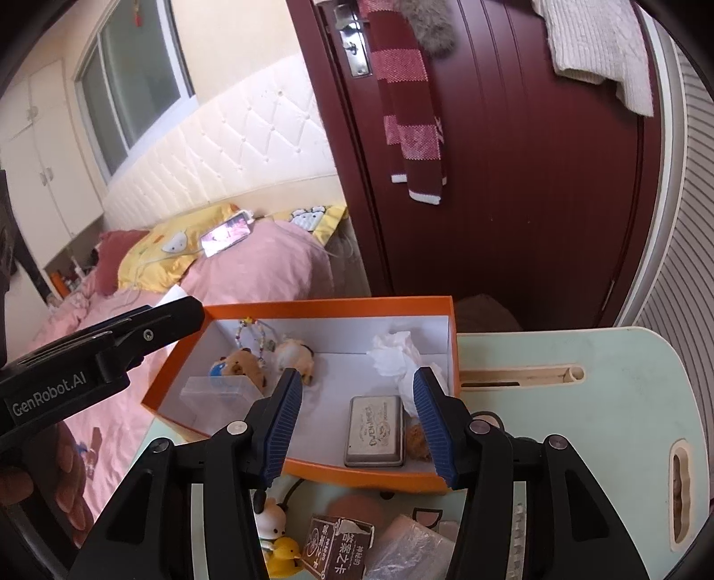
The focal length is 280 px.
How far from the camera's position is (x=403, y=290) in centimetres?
82.2

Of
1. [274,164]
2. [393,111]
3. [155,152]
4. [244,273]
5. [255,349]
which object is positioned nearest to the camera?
[255,349]

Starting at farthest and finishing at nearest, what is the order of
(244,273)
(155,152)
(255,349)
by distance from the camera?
1. (155,152)
2. (244,273)
3. (255,349)

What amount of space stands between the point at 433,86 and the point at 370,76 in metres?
0.144

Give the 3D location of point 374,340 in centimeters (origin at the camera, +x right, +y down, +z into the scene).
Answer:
(1.3, 2.7, 20.0)

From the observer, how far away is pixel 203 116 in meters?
0.606

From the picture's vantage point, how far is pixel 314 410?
214 mm

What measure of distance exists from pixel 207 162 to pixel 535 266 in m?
1.032

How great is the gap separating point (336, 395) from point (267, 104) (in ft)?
2.283

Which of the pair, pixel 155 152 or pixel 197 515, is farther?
pixel 155 152

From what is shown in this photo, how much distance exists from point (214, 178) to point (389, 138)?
61.2 centimetres

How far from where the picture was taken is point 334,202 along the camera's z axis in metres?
0.690

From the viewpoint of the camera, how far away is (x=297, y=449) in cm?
18.9

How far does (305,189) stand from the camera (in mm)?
692

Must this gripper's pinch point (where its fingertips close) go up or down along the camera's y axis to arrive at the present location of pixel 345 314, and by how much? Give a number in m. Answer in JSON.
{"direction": "up", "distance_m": 0.028}

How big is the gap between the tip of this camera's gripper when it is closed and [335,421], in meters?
0.094

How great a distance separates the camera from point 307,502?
0.157 metres

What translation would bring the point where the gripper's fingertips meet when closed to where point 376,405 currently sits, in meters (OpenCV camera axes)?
(0.013, 0.035, 0.056)

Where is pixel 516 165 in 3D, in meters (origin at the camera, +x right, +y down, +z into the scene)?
(0.339, -0.294, 0.459)

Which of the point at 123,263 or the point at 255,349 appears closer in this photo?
the point at 255,349

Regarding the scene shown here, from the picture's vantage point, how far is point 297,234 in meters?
0.616

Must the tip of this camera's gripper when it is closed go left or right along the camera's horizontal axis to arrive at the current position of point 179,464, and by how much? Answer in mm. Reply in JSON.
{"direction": "left", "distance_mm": 54}

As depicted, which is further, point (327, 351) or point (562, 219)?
point (562, 219)

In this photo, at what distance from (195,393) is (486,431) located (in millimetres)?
193

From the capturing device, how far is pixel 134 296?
736 mm

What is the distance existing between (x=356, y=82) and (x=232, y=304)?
536 millimetres

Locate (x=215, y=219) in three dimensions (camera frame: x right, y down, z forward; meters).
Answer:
(-0.448, -0.267, 0.761)
